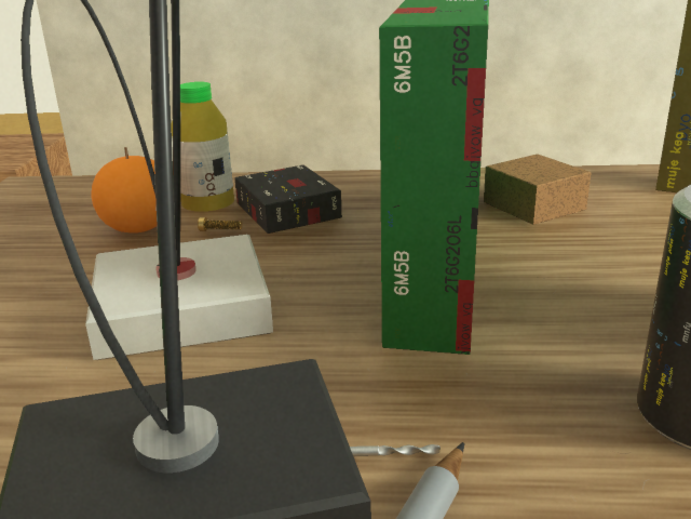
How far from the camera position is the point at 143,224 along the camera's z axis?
1.969 feet

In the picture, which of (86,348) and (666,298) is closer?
(666,298)

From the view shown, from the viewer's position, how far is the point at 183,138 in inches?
25.06

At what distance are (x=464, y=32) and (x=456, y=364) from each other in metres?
0.190

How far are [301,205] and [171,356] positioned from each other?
1.373ft

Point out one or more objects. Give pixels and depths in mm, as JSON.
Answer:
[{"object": "bottle", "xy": [203, 151], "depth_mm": 640}, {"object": "box", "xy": [537, 188], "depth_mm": 596}]

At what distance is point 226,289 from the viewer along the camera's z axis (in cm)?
45.7

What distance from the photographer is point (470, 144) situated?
37.8 centimetres

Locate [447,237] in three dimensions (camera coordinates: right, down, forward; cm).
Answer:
(5.8, -1.3, 40.4)

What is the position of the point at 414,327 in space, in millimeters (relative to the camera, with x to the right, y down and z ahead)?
(42, 41, 433)

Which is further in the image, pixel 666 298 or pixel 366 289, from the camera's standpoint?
pixel 366 289

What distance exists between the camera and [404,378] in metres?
0.414

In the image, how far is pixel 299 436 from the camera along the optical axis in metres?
0.216

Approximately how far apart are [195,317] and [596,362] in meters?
0.245

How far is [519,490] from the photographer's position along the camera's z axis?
1.092ft

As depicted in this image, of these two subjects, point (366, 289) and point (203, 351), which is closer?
point (203, 351)

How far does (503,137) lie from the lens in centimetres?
92.4

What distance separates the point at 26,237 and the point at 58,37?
0.385 m
